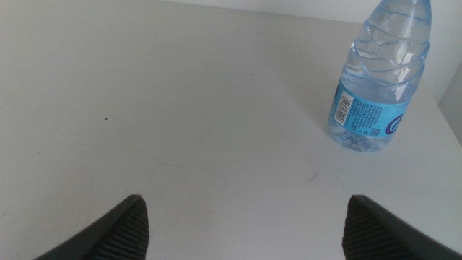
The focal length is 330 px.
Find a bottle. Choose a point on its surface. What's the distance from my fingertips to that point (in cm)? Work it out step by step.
Where the fingertips would meet: pixel (249, 216), depth ≈ 11.9 cm
Bottle: pixel (384, 66), depth ≈ 26.3 cm
Forward = object depth - fingertip depth = 26.3 - 11.9 = 14.4 cm
Right of the fingertips ≈ 11.6 cm
Down from the fingertips ≈ -8.2 cm
Total distance = √(forward² + right² + down²) = √(14.4² + 11.6² + (-8.2)²) = 20.2 cm
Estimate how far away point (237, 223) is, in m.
0.247
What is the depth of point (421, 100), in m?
0.402
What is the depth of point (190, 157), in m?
0.296
